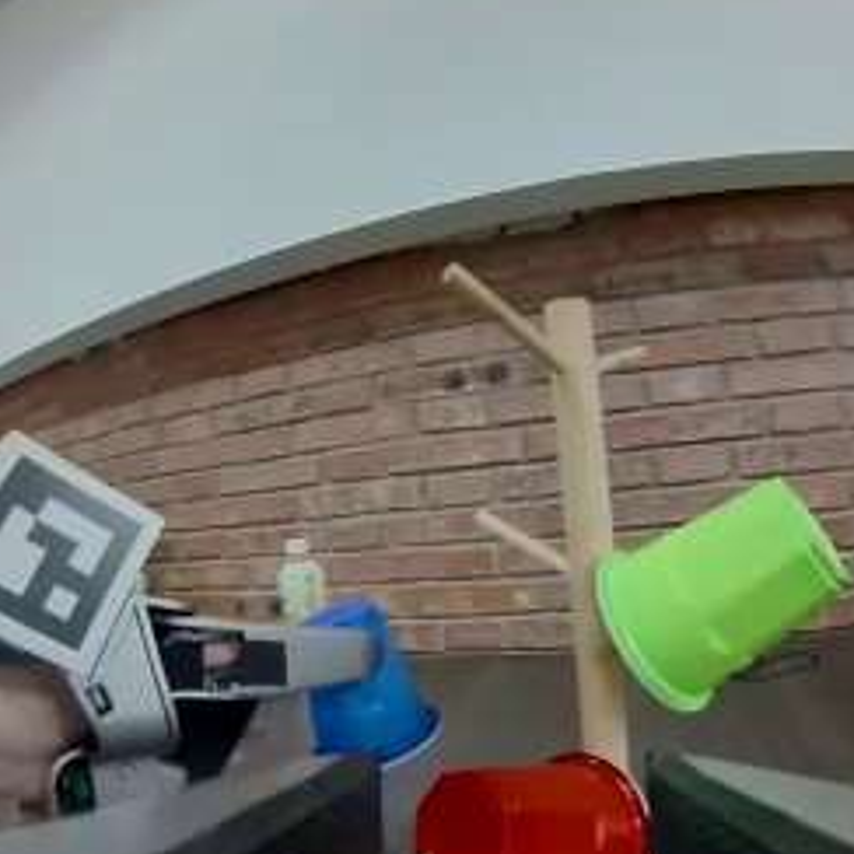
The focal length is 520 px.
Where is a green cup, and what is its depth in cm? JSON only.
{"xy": [705, 600], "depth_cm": 17.6}
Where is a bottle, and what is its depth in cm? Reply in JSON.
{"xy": [302, 586], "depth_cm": 69.2}
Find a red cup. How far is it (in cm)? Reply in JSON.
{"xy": [558, 834], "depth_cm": 17.0}
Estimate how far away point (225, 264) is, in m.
0.782
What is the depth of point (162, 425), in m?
0.992
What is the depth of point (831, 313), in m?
0.699
